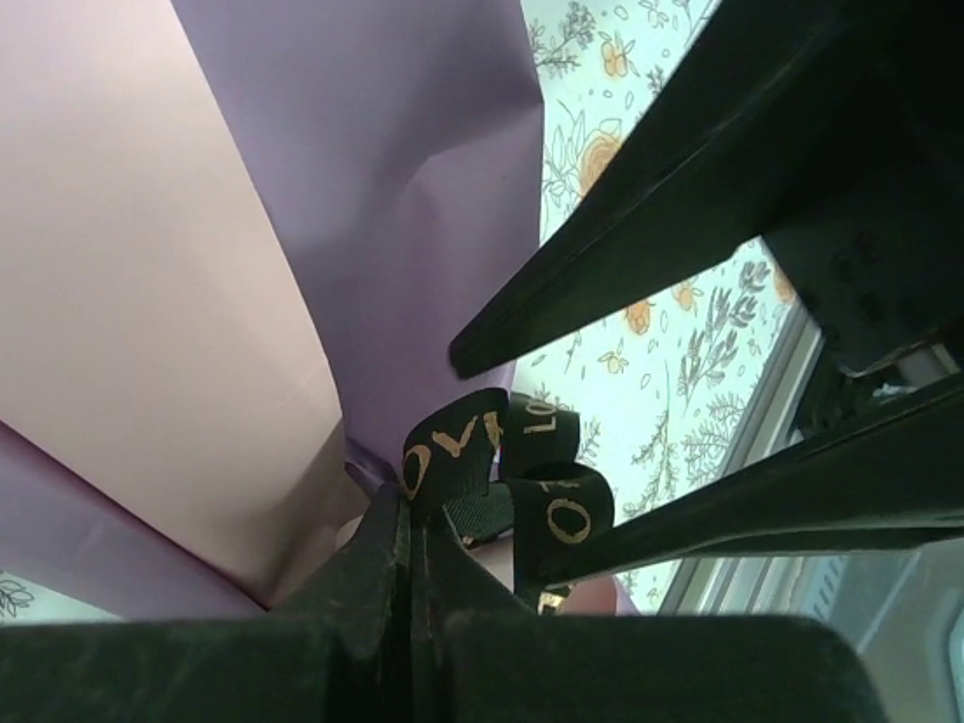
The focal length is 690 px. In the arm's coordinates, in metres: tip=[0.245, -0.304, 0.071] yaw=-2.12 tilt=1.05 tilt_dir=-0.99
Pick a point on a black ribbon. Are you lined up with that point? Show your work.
Black ribbon: pixel (538, 507)
Where the gripper would land, going straight down: (411, 503)
Error right in the picture ≈ 0.015 m
Error up in the picture ≈ 0.000 m
Picture right, in the arm's axes = (cos(yaw), sin(yaw)) = (cos(-2.12), sin(-2.12)) = (-0.522, -0.853)
Picture up, in the arm's axes = (-sin(yaw), cos(yaw)) = (0.853, -0.522)
Move = error right * picture right + error up * picture up = 0.015 * (-0.522, -0.853) + 0.000 * (0.853, -0.522) = (-0.008, -0.013) m
New position = tip + move = (0.245, -0.304) + (-0.008, -0.013) = (0.237, -0.317) m
Distance to move = sqrt((-0.008)^2 + (-0.013)^2) = 0.015 m
Lined up (within 0.02 m)? 0.015 < 0.02, so yes
